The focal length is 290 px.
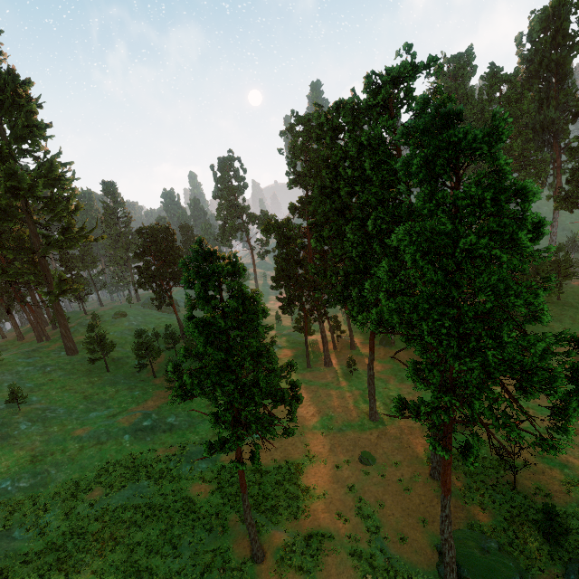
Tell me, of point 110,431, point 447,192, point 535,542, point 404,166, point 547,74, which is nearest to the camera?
point 447,192

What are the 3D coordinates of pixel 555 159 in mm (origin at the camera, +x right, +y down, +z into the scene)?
(63214, -30802, 68688)

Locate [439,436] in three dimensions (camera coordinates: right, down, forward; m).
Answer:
(14.18, 13.93, 27.42)

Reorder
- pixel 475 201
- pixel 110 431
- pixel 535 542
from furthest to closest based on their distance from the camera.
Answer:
pixel 110 431, pixel 535 542, pixel 475 201

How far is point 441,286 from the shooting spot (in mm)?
14391

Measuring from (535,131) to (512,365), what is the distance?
74.4 m

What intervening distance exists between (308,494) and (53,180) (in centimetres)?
5824

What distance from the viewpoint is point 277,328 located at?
7081 centimetres

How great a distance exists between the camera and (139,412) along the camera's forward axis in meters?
36.8

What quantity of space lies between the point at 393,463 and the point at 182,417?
25.9 m

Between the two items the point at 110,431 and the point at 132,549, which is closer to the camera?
the point at 132,549

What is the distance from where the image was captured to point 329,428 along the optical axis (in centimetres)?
3584

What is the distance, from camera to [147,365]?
4638 centimetres

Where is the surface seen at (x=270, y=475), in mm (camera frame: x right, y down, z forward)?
(-2007, 19185, 29875)

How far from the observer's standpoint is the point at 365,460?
101 feet

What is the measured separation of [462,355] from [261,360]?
1060cm

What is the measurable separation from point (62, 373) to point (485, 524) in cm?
5716

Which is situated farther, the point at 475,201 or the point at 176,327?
the point at 176,327

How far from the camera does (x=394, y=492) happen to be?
27344 millimetres

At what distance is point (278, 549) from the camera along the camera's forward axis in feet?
74.6

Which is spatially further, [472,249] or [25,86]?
[25,86]

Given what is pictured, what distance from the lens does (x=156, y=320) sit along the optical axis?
69688 millimetres

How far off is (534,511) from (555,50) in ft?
290
